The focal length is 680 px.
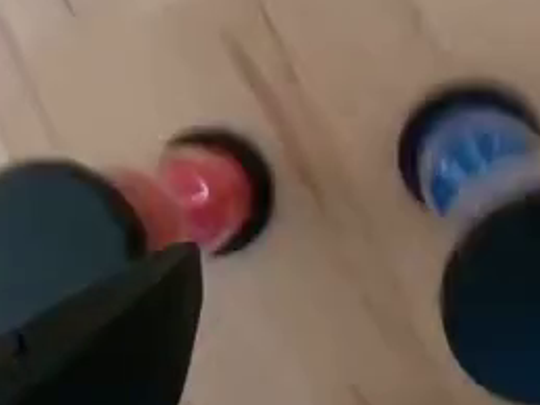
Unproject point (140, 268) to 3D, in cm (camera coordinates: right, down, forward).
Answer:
(-1.8, 0.9, 9.9)

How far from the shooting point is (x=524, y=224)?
10.7 cm

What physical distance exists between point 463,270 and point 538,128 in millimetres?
120

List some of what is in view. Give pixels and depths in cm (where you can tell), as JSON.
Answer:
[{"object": "blue-topped cylinder", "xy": [474, 155]}, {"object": "red-topped cylinder", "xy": [197, 193], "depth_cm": 20.7}]

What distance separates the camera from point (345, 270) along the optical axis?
24.2 cm

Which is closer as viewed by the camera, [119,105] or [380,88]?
[380,88]

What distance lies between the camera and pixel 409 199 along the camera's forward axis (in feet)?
0.755

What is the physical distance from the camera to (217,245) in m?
0.224

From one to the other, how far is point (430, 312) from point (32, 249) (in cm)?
13.5

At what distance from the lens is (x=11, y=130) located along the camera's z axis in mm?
278

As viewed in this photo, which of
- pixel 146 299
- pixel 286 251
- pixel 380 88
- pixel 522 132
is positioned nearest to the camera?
pixel 146 299

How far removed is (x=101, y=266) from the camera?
0.499 ft

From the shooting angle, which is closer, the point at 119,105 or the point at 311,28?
the point at 311,28

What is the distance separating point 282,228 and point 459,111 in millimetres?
76

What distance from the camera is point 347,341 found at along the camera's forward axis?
246mm

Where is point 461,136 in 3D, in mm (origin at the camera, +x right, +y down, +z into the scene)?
(57, -19, 195)

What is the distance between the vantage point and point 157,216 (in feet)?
0.549
